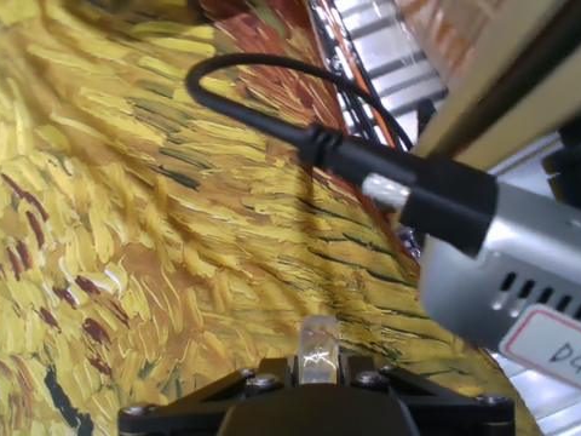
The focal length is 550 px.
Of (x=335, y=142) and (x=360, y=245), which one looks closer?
(x=335, y=142)

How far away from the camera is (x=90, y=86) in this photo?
0.49m

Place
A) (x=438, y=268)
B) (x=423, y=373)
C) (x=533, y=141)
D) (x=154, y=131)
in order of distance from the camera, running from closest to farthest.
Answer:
(x=438, y=268) → (x=533, y=141) → (x=423, y=373) → (x=154, y=131)

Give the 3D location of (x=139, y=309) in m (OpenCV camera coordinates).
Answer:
(-0.126, 0.076, 0.470)

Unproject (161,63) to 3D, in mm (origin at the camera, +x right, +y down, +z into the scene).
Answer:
(-113, -135, 489)

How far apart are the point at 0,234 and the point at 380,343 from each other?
0.33 meters

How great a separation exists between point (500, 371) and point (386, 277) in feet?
0.39

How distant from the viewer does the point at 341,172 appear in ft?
0.33

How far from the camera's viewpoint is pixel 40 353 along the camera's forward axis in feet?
1.55

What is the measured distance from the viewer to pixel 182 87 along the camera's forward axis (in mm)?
485

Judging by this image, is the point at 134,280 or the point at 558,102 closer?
the point at 558,102

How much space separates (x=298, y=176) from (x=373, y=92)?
10.1cm

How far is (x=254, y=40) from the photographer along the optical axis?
490 mm

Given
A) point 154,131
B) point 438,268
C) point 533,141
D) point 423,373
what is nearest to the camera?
point 438,268

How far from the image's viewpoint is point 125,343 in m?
0.47

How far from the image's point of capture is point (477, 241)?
0.291 feet

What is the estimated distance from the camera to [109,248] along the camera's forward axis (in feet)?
1.56

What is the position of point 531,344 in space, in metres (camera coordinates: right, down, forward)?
(0.042, 0.022, 0.093)

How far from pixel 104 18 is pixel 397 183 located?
47.3 cm

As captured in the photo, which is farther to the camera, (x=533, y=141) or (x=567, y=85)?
(x=533, y=141)

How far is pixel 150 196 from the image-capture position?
18.36 inches

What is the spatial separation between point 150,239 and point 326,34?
23.6 cm

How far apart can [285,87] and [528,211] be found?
1.344ft
